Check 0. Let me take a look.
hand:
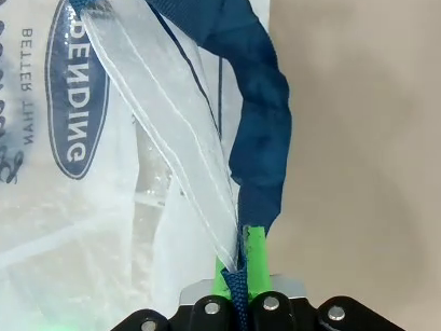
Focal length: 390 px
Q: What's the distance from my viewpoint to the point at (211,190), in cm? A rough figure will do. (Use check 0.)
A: Maybe 12 centimeters.
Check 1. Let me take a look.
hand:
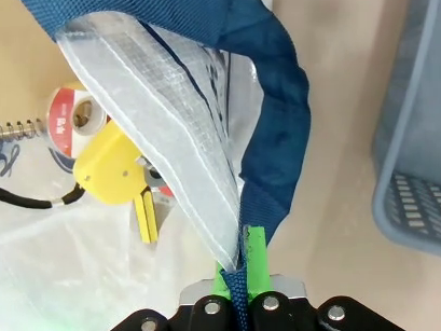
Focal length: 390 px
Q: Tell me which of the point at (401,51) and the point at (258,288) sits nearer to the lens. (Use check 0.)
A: The nearer one is the point at (258,288).
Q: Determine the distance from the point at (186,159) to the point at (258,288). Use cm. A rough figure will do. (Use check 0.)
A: Looks like 4 centimeters.
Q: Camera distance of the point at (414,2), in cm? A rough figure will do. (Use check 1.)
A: Close to 24 centimeters.
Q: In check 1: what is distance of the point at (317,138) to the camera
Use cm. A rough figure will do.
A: 33 centimeters, roughly.
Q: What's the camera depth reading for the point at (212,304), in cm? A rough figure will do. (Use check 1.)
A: 11 centimeters or so.
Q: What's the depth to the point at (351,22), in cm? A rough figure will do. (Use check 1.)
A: Roughly 30 centimeters from the viewpoint.
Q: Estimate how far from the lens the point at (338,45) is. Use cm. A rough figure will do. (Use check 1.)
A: The camera is 31 centimeters from the point at (338,45).
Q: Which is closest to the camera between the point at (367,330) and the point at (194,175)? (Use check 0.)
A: The point at (367,330) sits closer.
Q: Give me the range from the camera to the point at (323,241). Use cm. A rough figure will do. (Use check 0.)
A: Approximately 34 centimeters.
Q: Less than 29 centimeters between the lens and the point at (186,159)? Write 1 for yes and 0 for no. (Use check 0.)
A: 1
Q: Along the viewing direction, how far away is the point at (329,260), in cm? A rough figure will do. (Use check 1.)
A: Somewhere near 35 centimeters.
